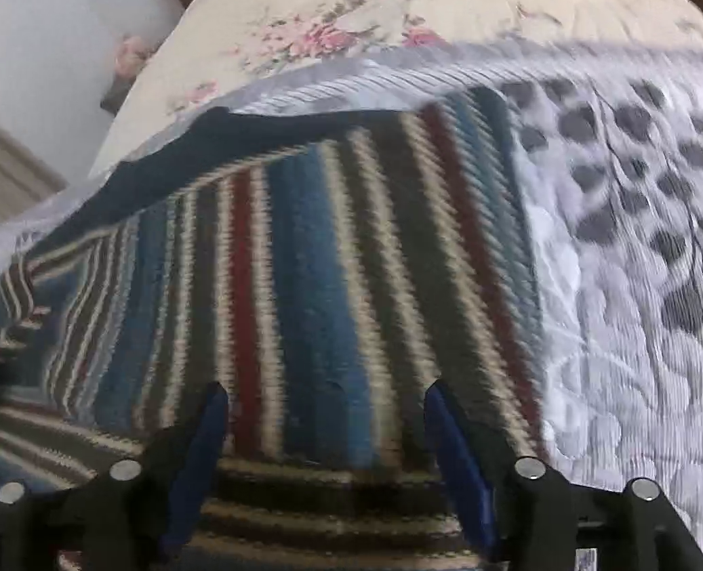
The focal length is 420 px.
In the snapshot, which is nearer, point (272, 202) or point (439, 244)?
point (439, 244)

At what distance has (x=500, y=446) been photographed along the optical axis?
0.287 ft

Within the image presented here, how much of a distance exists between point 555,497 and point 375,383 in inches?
4.12

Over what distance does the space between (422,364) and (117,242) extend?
0.231 metres

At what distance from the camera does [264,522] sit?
162mm

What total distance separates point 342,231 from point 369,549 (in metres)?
0.146

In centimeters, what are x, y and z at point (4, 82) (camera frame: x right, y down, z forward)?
(-129.0, -76.7, 101.7)

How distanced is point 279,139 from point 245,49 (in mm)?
837

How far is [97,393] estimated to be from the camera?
0.682 ft

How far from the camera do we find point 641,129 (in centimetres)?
20.0

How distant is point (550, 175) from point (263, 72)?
2.555 feet

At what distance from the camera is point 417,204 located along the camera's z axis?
185mm

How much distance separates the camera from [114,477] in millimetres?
70

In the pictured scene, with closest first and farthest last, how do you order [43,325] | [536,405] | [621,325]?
[536,405] → [621,325] → [43,325]

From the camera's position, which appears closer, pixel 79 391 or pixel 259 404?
pixel 259 404

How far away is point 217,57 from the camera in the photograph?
921 mm

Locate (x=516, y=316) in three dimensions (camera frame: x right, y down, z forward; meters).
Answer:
(0.067, 0.013, 0.160)

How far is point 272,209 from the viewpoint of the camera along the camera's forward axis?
215 mm

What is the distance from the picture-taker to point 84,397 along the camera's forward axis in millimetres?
209

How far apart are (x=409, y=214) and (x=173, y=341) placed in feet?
0.454

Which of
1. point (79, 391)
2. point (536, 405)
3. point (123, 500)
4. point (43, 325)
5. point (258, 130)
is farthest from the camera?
point (43, 325)

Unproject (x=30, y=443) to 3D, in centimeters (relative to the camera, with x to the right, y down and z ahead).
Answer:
(-24.9, 12.6, 23.8)

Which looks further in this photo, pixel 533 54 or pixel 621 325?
pixel 533 54
